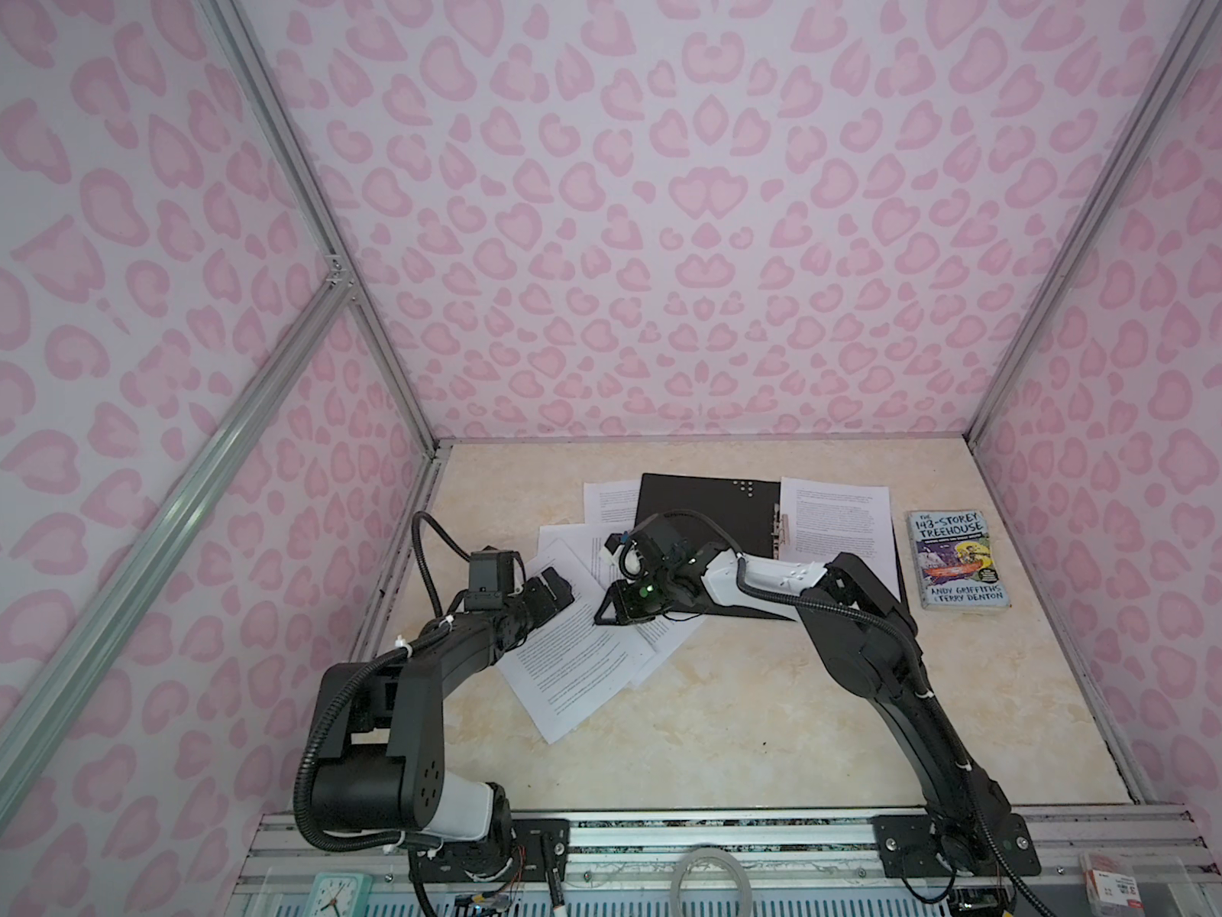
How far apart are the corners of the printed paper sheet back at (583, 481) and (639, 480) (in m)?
0.113
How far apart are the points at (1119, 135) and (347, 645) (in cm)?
144.0
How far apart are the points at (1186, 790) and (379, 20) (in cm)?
147.5
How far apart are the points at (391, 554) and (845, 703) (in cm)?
86.8
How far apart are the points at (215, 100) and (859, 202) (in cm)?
88.2
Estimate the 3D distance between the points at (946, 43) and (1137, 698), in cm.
97.0
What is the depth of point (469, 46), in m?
0.752
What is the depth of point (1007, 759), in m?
0.824
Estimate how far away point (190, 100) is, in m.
0.671
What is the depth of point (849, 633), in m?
0.582
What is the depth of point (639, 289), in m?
1.009
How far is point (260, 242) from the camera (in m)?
0.786
